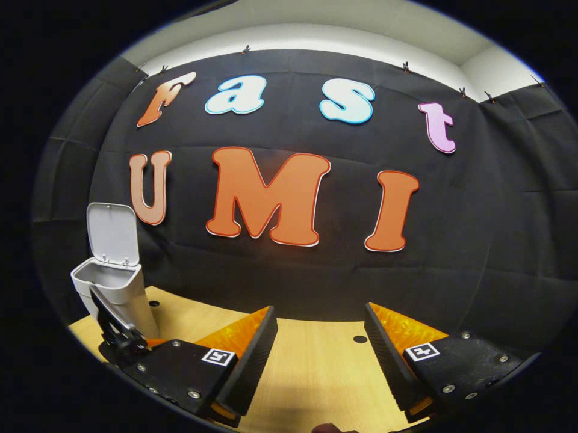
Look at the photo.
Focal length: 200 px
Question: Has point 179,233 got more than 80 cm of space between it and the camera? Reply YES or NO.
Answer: NO.

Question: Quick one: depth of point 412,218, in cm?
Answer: About 53.2 cm.

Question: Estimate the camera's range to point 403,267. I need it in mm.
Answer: About 560 mm.

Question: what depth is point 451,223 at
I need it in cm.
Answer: About 51.9 cm.

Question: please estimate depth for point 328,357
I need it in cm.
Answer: About 44.4 cm.

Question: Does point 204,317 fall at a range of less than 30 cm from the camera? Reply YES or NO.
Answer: NO.

